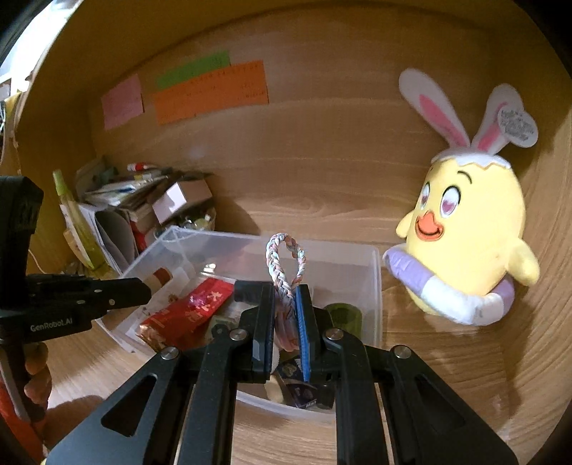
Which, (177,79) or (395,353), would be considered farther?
(177,79)

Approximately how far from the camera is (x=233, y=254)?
0.26 m

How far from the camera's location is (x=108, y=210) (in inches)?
9.68

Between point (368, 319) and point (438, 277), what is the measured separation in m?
0.07

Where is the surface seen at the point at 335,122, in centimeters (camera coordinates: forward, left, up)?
(24.6, -6.7, 14.5)

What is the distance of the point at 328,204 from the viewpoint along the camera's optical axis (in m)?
0.31

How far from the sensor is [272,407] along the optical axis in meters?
0.10

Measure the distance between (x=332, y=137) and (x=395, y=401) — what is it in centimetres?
27.8

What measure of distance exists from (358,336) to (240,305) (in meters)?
0.14

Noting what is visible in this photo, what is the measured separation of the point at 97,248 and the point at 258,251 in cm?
32.9

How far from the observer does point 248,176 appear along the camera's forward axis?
0.32m

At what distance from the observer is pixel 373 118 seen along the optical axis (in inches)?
8.97

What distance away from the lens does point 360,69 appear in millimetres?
196

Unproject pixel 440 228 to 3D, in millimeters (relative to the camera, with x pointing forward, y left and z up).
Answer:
(161, -141, 8)

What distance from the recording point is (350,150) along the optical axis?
260mm

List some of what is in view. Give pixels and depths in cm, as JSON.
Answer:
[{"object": "bin", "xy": [375, 286], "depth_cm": 16.6}]

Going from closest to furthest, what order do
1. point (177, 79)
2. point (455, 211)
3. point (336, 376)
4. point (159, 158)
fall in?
point (336, 376), point (455, 211), point (177, 79), point (159, 158)

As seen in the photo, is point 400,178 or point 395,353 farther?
point 400,178
